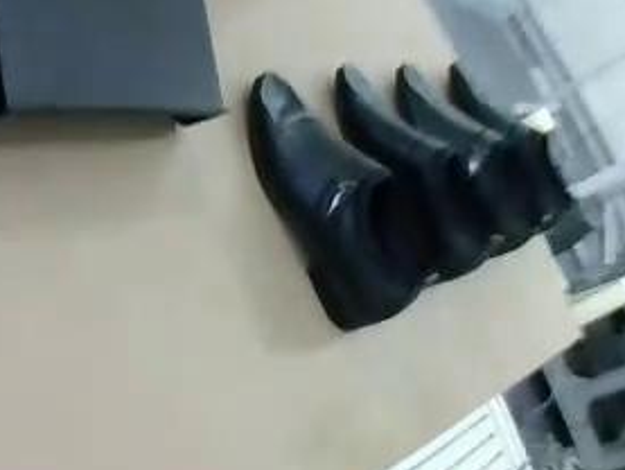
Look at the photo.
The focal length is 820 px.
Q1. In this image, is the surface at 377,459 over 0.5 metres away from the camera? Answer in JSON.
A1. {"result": true}

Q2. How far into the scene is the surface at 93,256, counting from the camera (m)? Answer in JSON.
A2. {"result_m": 0.598}

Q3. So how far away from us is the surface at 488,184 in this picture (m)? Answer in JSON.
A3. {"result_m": 0.971}

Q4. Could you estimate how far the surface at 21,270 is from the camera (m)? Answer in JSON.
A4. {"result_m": 0.547}

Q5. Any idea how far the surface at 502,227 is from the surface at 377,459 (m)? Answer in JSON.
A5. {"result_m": 0.358}

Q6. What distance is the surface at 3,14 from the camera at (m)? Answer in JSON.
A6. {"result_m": 0.525}

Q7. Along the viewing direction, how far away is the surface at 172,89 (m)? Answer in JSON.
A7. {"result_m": 0.640}

